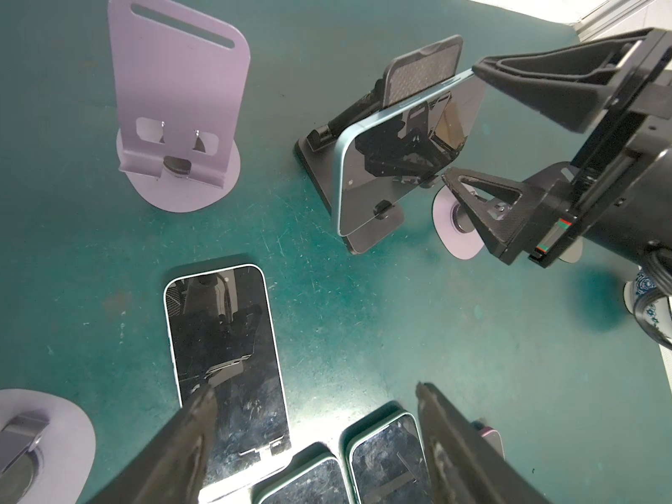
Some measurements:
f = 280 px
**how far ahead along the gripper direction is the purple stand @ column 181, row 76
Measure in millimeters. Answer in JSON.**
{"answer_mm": 95}

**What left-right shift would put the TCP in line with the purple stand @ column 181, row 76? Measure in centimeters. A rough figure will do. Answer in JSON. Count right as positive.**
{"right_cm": -6}

